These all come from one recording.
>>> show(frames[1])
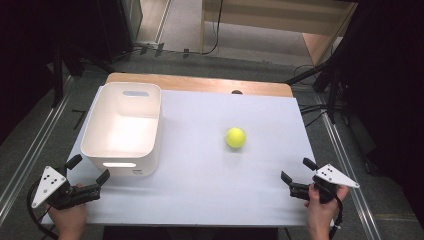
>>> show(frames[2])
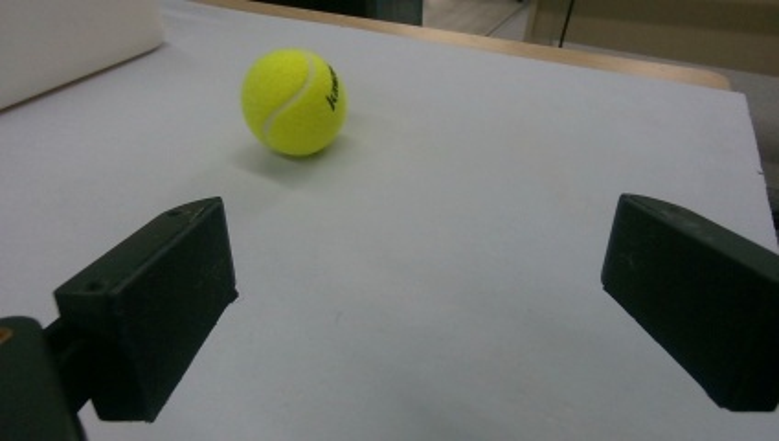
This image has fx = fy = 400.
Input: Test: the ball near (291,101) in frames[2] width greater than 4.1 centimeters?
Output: Yep
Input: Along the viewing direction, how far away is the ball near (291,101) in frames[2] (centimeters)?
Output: 23.1
